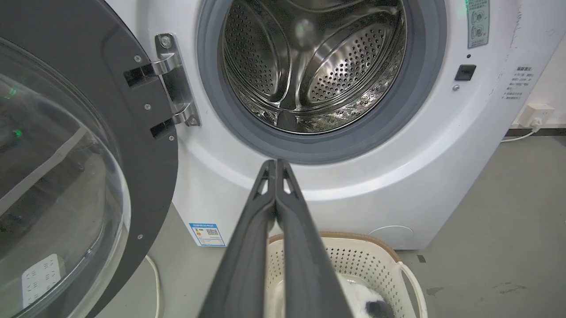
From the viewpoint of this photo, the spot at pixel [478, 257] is 55 cm away.
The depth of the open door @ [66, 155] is 23 cm.
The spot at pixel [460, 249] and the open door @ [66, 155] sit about 85 cm from each other.
